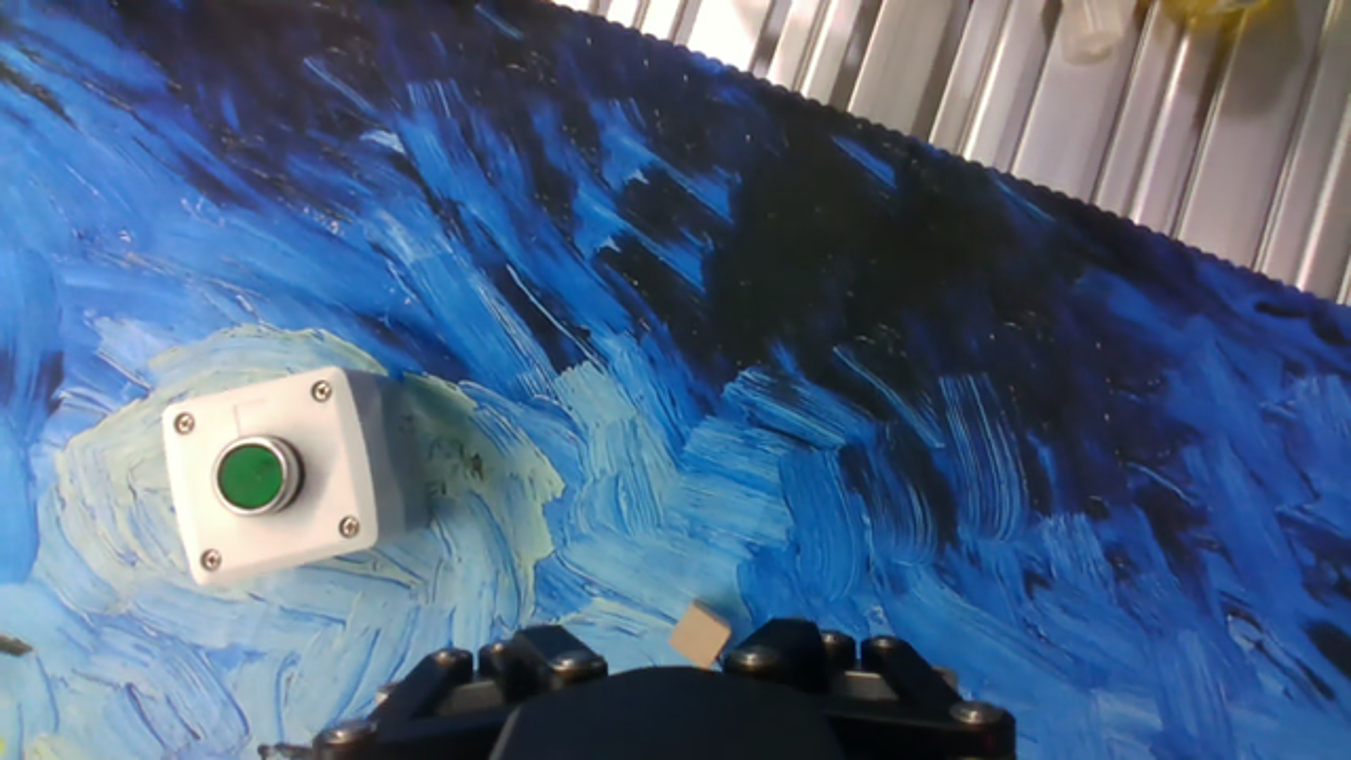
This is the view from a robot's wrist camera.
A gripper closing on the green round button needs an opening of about 1 inch.
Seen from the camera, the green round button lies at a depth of 13 inches.
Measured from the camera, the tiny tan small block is 15 inches away.
